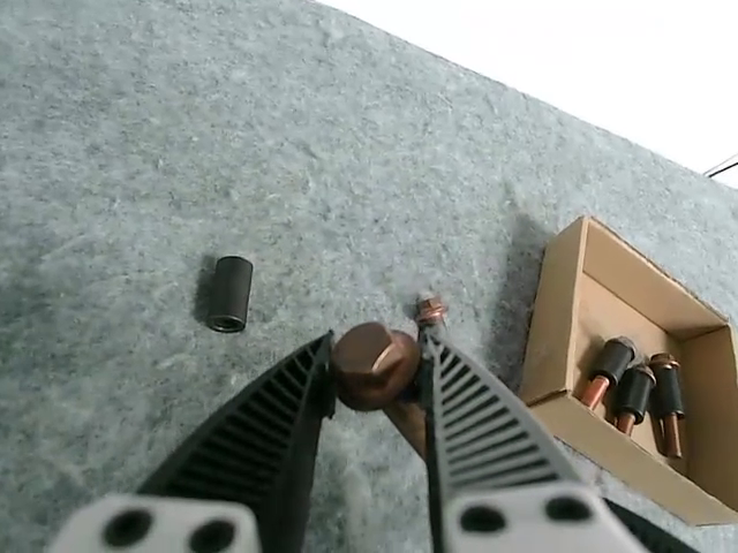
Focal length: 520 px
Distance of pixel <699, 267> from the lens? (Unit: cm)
49.6 cm
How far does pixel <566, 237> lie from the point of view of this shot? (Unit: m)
0.361 m
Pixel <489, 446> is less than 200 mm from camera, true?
yep
